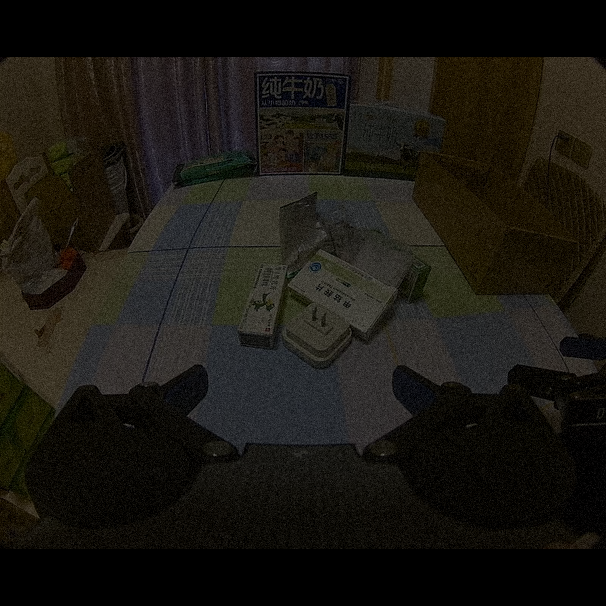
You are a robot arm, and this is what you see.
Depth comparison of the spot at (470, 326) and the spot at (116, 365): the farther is the spot at (470, 326).
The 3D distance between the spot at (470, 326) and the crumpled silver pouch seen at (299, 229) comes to 29 centimeters.
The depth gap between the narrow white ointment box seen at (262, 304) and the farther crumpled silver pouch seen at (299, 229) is 9 centimeters.
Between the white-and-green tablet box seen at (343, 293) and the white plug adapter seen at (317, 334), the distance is 7 centimeters.
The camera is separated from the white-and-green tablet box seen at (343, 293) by 34 centimeters.
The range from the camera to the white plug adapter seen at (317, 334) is 30 centimeters.
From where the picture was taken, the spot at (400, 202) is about 61 centimeters away.
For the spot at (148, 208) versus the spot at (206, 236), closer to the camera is the spot at (206, 236).
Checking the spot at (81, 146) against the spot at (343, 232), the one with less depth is the spot at (343, 232).
